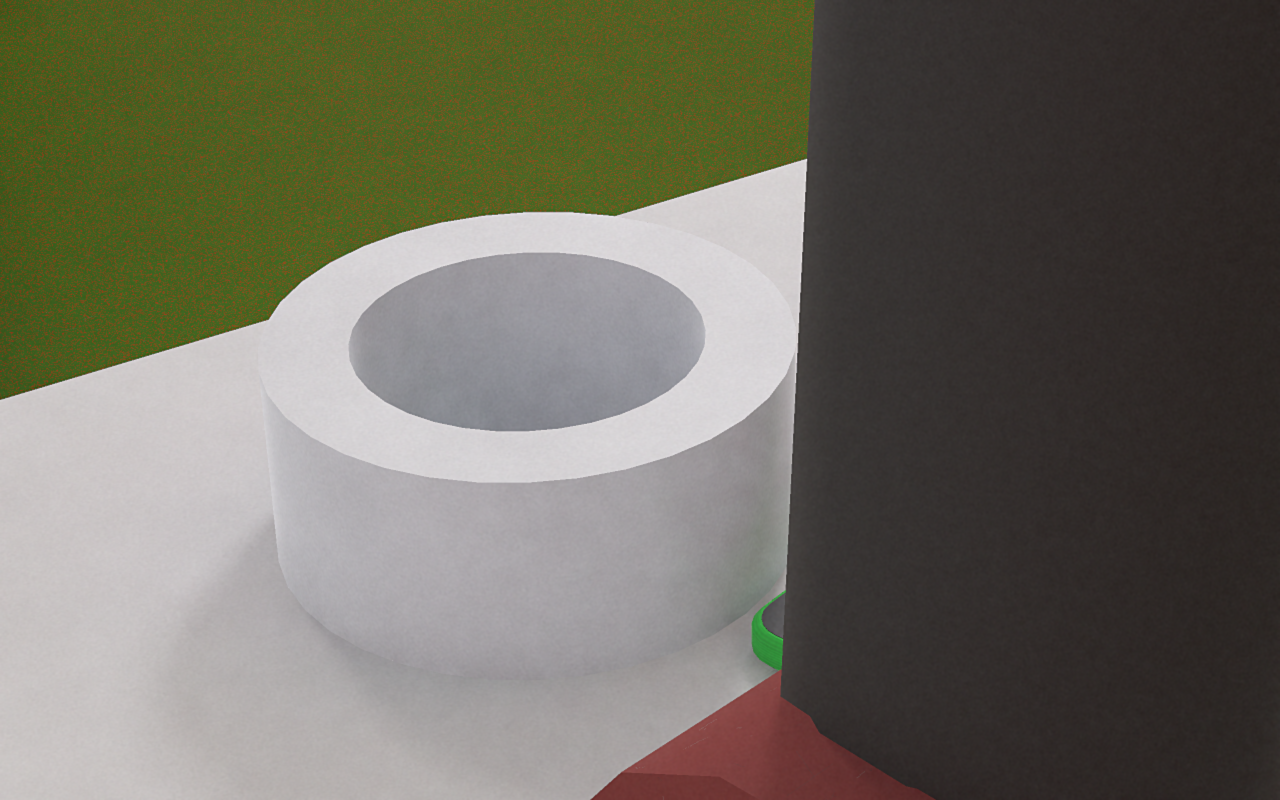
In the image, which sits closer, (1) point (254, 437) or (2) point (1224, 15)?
(2) point (1224, 15)

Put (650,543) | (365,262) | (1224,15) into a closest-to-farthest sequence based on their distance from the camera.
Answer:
1. (1224,15)
2. (650,543)
3. (365,262)

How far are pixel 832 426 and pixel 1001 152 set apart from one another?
0.047 meters

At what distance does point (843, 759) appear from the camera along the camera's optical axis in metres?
0.366

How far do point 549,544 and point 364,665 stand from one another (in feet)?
0.171

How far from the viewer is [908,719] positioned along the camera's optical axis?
356mm

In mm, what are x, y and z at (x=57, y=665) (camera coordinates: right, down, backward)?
(-121, 55, -643)

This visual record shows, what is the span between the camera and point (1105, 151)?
0.308 metres

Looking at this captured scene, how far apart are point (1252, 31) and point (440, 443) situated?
0.339 meters

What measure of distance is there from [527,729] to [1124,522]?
301 millimetres

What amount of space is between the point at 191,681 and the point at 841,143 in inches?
13.32

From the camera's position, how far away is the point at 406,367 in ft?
2.267

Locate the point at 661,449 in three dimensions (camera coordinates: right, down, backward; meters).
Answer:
(0.004, 0.010, -0.618)

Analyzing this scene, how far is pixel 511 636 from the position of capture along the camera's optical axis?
2.063 feet

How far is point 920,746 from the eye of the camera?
1.171 ft

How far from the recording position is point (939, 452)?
0.334 m

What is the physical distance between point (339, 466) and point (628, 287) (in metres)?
0.095

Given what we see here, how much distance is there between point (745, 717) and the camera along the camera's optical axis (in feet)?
1.252

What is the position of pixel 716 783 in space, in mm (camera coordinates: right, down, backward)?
(9, 45, -365)

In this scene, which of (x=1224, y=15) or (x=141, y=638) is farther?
(x=141, y=638)

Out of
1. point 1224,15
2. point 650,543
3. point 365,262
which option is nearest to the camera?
point 1224,15

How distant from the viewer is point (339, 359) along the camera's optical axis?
0.652 meters
